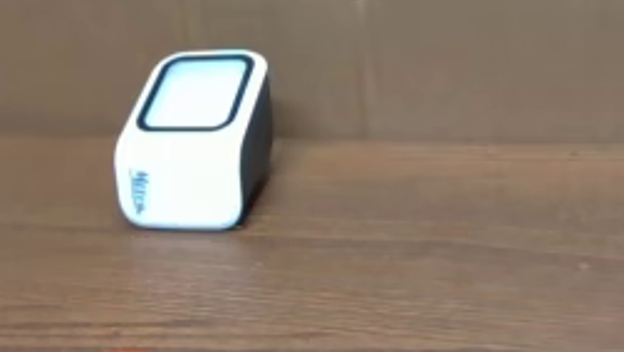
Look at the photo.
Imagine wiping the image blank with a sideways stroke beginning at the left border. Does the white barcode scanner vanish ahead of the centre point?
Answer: yes
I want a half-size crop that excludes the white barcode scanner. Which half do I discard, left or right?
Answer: left
